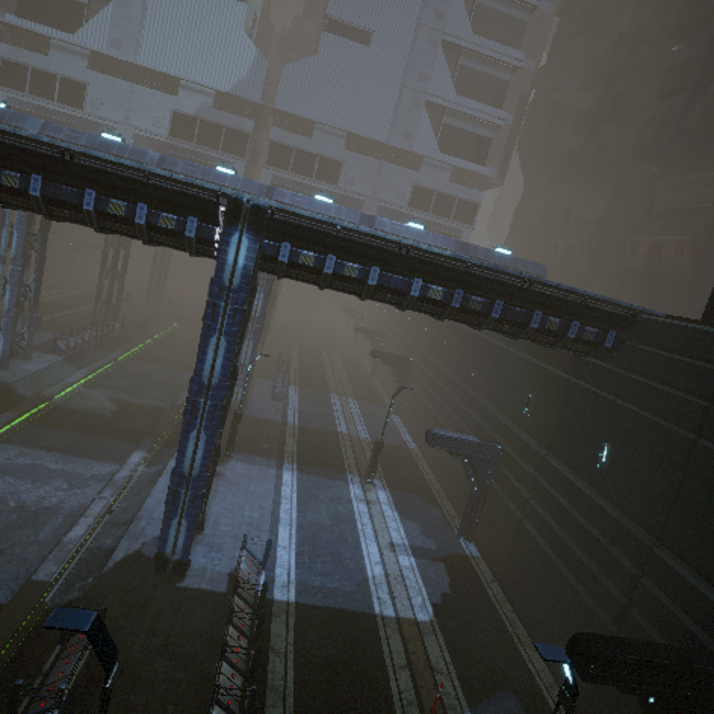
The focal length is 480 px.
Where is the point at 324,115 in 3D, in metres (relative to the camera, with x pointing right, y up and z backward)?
(-3.32, 25.03, -50.26)

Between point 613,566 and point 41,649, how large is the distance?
16049 millimetres

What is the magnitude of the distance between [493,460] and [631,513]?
7973 millimetres

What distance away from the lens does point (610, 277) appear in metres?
41.2

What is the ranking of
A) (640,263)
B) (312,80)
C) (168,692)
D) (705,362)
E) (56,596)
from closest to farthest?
(168,692)
(705,362)
(56,596)
(640,263)
(312,80)

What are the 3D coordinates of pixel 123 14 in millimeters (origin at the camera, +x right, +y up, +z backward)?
(-22263, 32712, -46456)

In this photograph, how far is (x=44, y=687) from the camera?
10878 mm

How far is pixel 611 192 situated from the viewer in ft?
141

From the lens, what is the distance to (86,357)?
35961 mm

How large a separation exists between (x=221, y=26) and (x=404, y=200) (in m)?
24.6

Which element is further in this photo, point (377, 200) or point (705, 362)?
point (377, 200)

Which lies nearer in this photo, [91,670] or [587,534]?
[91,670]

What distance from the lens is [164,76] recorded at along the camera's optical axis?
48643mm

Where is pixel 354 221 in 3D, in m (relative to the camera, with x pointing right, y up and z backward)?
(-0.10, 7.86, -28.10)

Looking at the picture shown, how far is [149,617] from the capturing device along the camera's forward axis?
45.6 feet

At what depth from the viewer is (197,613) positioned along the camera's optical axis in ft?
47.6

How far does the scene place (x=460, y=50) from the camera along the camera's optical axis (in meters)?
50.8

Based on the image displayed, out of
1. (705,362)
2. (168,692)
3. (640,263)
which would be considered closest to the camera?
(168,692)

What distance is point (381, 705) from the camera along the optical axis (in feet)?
42.8

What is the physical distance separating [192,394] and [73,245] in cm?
5887

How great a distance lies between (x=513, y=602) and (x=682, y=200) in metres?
31.6

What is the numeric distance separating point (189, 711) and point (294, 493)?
459 inches

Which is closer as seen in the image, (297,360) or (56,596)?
(56,596)
